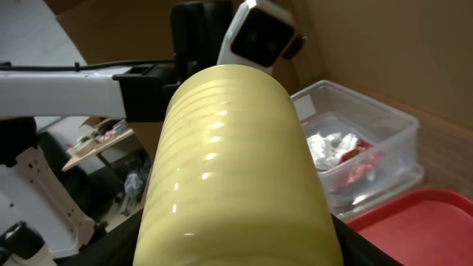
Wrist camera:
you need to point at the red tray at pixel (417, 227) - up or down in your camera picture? down
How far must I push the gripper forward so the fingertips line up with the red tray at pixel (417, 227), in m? 0.187
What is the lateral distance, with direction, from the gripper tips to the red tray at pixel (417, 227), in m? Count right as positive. +0.266
